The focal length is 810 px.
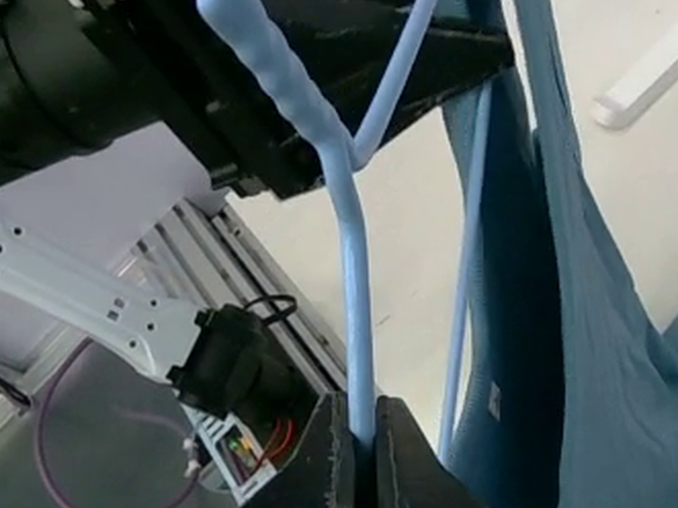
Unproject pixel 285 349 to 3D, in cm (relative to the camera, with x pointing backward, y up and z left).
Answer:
(-77.7, -9.3, 5.1)

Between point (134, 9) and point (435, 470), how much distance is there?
0.154m

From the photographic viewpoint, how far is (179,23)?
0.677ft

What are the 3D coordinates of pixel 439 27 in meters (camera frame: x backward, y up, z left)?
(-0.231, 0.064, -0.029)

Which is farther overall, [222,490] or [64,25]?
[222,490]

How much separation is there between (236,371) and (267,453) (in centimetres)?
11.6

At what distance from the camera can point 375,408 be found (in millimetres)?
128

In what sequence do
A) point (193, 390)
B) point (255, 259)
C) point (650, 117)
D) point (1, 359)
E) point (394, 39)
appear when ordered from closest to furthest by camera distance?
point (394, 39) < point (193, 390) < point (650, 117) < point (255, 259) < point (1, 359)

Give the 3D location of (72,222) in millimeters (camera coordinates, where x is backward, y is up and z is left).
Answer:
(-904, 34, 294)

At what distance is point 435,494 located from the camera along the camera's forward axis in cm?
9.1

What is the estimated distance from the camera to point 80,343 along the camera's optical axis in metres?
0.931

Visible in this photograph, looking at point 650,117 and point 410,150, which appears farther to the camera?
point 410,150

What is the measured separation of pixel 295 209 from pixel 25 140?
0.611m

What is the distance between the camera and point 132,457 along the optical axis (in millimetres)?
812

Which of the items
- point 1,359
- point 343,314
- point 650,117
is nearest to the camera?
point 650,117

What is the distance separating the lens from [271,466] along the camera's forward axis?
725mm

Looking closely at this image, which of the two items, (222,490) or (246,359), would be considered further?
(222,490)

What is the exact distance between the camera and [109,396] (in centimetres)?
87.0

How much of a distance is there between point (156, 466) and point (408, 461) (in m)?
0.737

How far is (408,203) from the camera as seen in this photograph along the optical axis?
78.5cm

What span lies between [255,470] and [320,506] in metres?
0.669

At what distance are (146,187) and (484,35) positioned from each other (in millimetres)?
741

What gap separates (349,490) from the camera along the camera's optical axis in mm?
95
